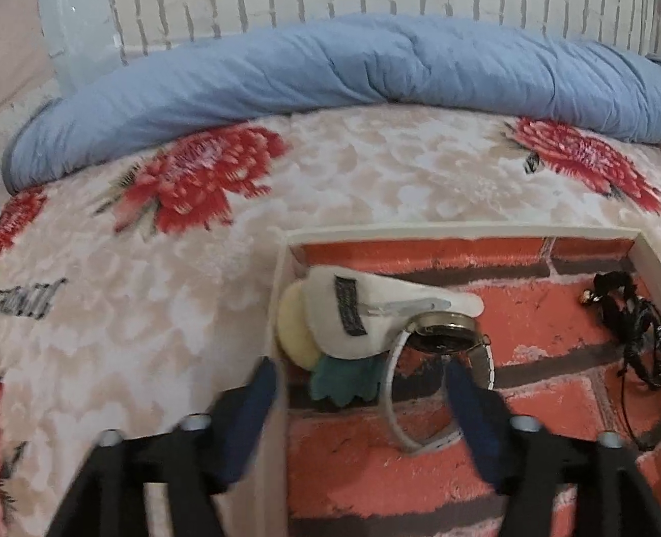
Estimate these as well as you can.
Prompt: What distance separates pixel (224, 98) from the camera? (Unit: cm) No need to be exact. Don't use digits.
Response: forty-three centimetres

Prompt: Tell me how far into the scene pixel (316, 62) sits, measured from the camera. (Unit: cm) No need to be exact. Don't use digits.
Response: forty-one centimetres

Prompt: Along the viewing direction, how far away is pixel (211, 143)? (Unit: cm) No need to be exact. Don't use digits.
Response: forty-two centimetres

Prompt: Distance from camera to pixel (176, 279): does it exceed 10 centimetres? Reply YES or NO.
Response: YES

